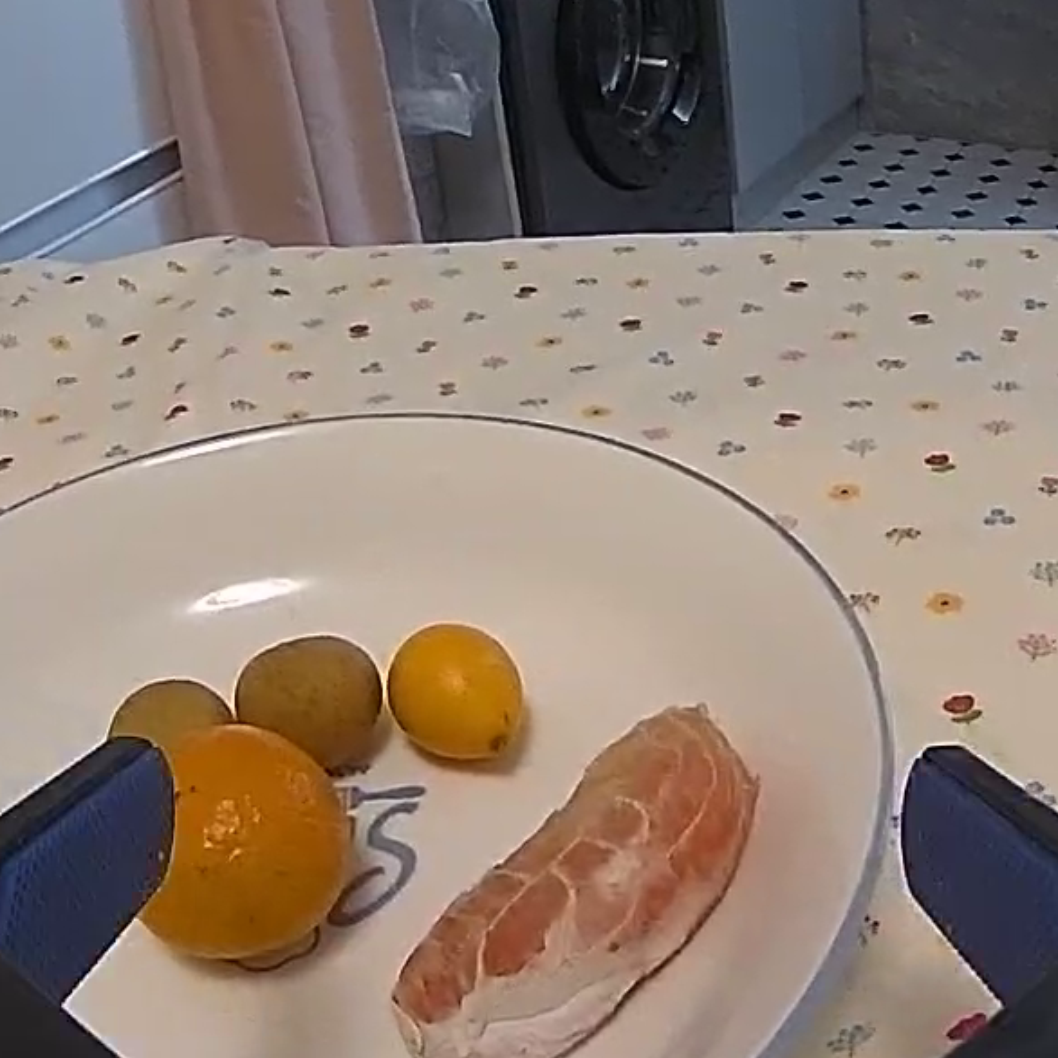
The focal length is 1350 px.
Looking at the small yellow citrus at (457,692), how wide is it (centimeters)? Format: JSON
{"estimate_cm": 2.5}
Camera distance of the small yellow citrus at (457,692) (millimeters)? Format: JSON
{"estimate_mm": 237}
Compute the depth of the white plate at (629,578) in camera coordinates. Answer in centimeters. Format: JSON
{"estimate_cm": 25.7}
